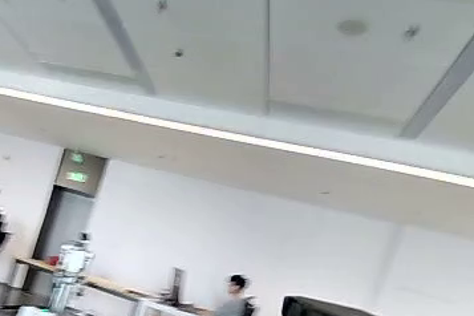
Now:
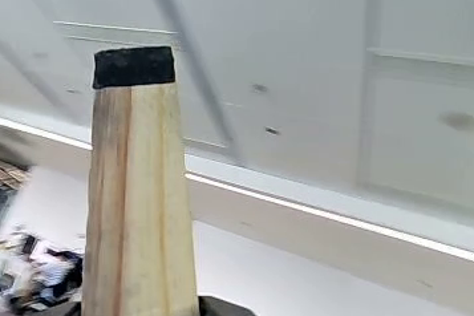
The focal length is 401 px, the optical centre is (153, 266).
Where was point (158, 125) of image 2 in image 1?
moved
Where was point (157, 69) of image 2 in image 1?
moved
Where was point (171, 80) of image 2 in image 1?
moved
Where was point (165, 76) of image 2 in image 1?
moved
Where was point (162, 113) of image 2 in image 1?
moved
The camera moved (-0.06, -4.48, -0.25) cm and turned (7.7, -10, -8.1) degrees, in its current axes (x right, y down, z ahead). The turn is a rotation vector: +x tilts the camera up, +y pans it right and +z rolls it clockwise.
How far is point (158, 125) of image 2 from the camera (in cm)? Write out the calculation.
In image 1: it moved, so can't triangulate
Depth ≈ 11.0 cm
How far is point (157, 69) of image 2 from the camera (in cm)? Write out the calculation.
In image 1: it moved, so can't triangulate
Depth ≈ 11.7 cm
